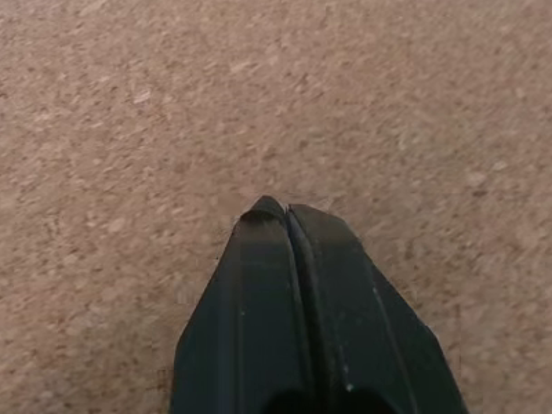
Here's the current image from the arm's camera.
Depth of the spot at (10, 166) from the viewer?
11.8 cm
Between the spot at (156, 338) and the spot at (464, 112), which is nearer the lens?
The spot at (156, 338)
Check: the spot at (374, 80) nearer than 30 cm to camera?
Yes
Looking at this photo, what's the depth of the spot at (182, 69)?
13.6 cm
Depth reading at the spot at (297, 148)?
12.2 cm
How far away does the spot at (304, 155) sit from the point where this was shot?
12.1 cm
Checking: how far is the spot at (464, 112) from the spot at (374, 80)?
2.2 cm
